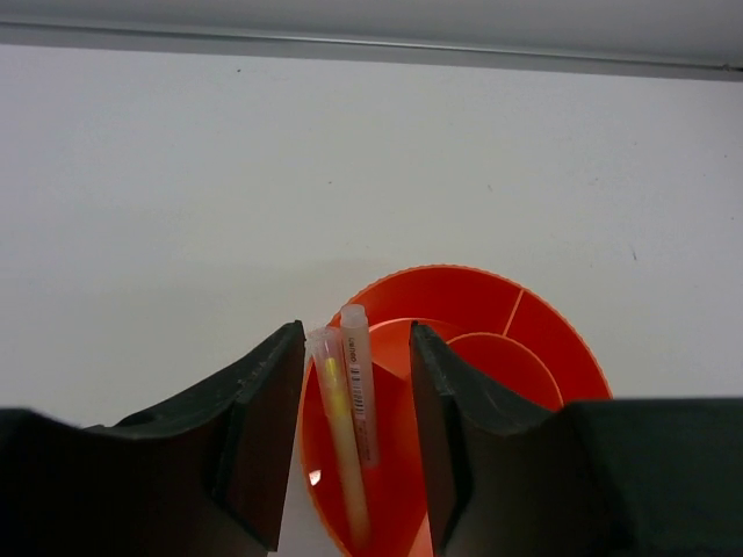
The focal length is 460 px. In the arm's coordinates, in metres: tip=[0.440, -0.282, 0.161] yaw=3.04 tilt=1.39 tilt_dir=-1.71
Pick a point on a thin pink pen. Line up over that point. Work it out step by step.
Thin pink pen: at (361, 388)
Going straight down, the gripper lands at: (333, 383)
Offset right in the image ≈ 0.012 m
Offset up in the image ≈ -0.002 m
Image right, in the arm's axes = (cos(yaw), sin(yaw)) = (cos(3.04), sin(3.04)) = (-0.995, 0.101)
Image up, in the arm's axes = (-sin(yaw), cos(yaw)) = (-0.101, -0.995)
Move = offset right × image right + offset up × image up = 0.012 × (-0.995, 0.101) + (-0.002) × (-0.101, -0.995) = (-0.012, 0.003) m
Goal = tip + move = (0.440, -0.282) + (-0.012, 0.003) = (0.428, -0.279) m
Length of the move = √((-0.012)² + 0.003²) = 0.012 m
Lined up already (within 0.02 m)? 0.012 < 0.02, so yes
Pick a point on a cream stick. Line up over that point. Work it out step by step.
Cream stick: at (334, 429)
Going straight down, the gripper lands at: (333, 383)
Offset right in the image ≈ 0.003 m
Offset up in the image ≈ -0.017 m
Image right, in the arm's axes = (cos(yaw), sin(yaw)) = (cos(3.04), sin(3.04)) = (-0.995, 0.101)
Image up, in the arm's axes = (-sin(yaw), cos(yaw)) = (-0.101, -0.995)
Move = offset right × image right + offset up × image up = 0.003 × (-0.995, 0.101) + (-0.017) × (-0.101, -0.995) = (-0.001, 0.017) m
Goal = tip + move = (0.440, -0.282) + (-0.001, 0.017) = (0.439, -0.265) m
Length of the move = √((-0.001)² + 0.017²) = 0.017 m
Lined up already (within 0.02 m)? 0.017 < 0.02, so yes
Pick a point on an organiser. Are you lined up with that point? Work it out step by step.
Organiser: at (511, 348)
Going straight down, the gripper lands at: (333, 383)
Offset right in the image ≈ 0.072 m
Offset up in the image ≈ 0.012 m
Image right, in the arm's axes = (cos(yaw), sin(yaw)) = (cos(3.04), sin(3.04)) = (-0.995, 0.101)
Image up, in the arm's axes = (-sin(yaw), cos(yaw)) = (-0.101, -0.995)
Move = offset right × image right + offset up × image up = 0.072 × (-0.995, 0.101) + 0.012 × (-0.101, -0.995) = (-0.073, -0.005) m
Goal = tip + move = (0.440, -0.282) + (-0.073, -0.005) = (0.367, -0.287) m
Length of the move = √((-0.073)² + (-0.005)²) = 0.073 m
Lined up (within 0.02 m)? 0.073 ≥ 0.02, so no
